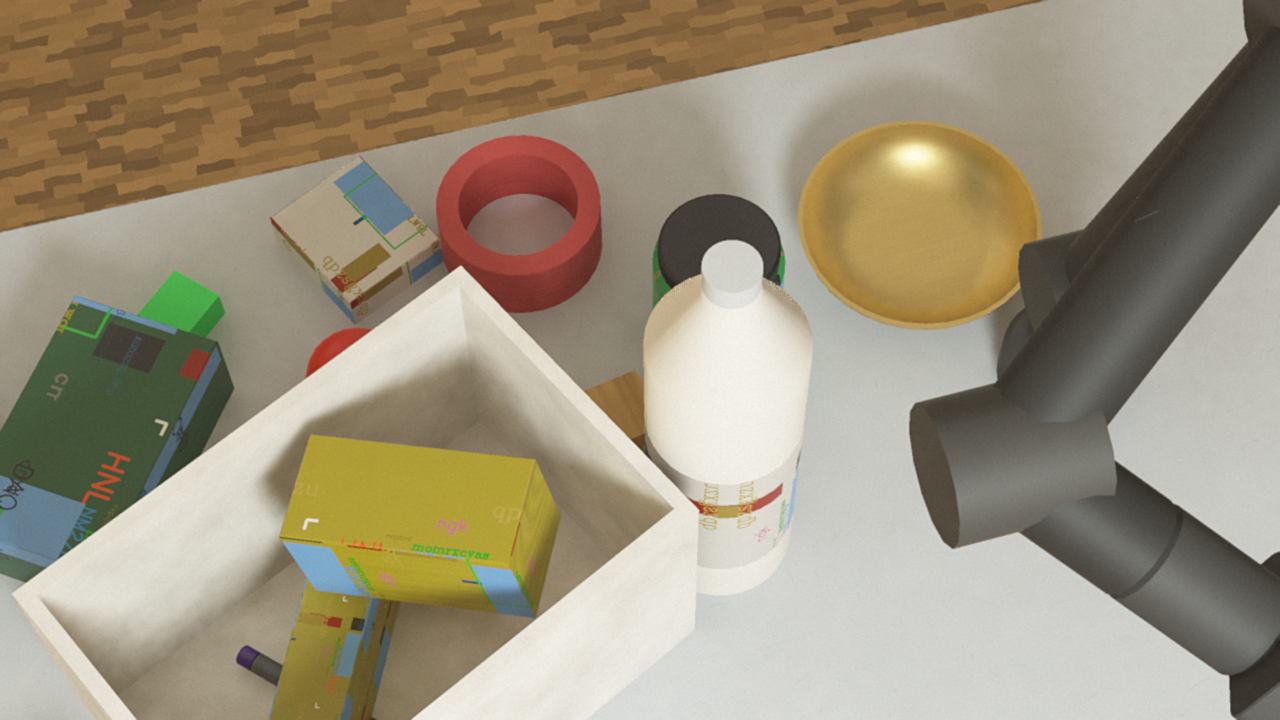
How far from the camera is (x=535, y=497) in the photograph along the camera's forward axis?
1.222 m

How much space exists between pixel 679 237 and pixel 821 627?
247mm

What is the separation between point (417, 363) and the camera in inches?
51.42

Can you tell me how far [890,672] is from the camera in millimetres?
1343

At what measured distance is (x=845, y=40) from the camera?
102.29 inches

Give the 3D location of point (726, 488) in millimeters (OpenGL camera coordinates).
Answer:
(47, -69, -1235)

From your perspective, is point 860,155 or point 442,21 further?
point 442,21

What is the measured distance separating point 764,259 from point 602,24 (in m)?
1.305

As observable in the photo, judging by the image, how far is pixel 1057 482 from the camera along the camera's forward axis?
93.5 cm

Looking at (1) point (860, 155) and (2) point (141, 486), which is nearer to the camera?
(2) point (141, 486)

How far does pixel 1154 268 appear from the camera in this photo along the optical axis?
0.924 meters

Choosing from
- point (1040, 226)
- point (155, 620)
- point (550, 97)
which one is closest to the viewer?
point (155, 620)

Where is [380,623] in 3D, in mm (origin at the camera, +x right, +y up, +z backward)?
(-149, -151, -1310)

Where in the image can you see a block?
[184, 305]

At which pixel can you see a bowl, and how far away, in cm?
(917,224), 148.5 cm

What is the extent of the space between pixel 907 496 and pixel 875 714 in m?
0.142

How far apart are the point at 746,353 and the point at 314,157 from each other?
146.4 cm

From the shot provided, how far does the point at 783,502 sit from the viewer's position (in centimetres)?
129.0

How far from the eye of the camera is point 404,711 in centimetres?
133.1
